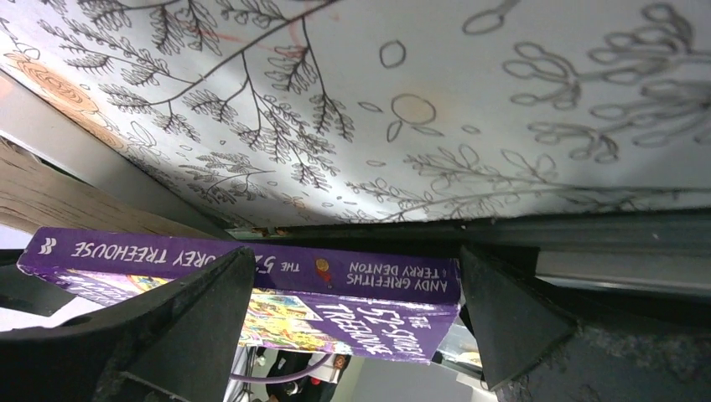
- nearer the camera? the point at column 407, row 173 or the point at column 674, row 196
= point at column 674, row 196
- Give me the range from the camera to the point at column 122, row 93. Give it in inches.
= 4.5
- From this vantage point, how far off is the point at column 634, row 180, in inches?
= 2.6
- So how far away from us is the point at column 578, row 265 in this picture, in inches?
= 4.7
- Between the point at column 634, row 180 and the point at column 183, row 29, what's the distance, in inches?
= 3.7
